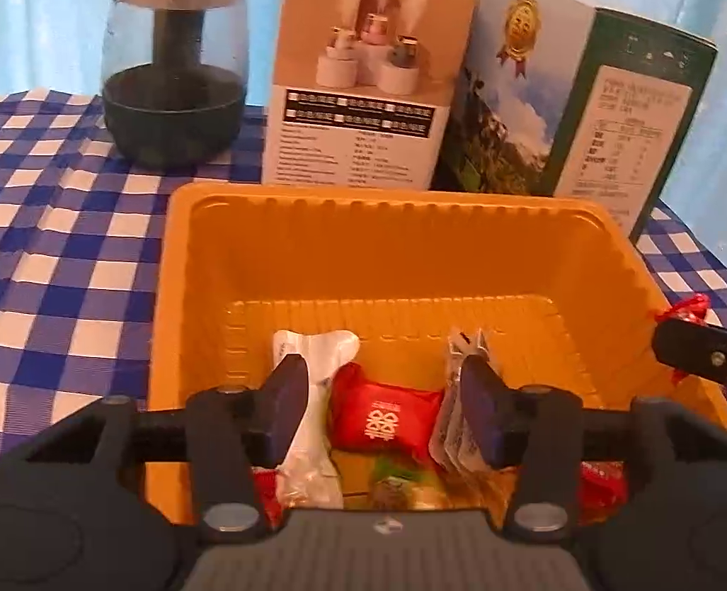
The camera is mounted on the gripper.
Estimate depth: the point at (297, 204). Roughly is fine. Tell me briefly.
Somewhere near 28 cm.
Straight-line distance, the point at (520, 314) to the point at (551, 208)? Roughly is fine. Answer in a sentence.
My estimate is 7 cm.
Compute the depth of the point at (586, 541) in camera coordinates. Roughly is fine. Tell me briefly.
Close to 6 cm.
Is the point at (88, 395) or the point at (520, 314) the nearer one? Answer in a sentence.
The point at (88, 395) is closer to the camera.
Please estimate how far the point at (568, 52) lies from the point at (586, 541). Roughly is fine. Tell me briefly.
Around 30 cm, point to point.
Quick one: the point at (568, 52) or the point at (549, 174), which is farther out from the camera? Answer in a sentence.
My answer is the point at (549, 174).
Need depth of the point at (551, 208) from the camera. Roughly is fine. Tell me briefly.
Somewhere near 32 cm.
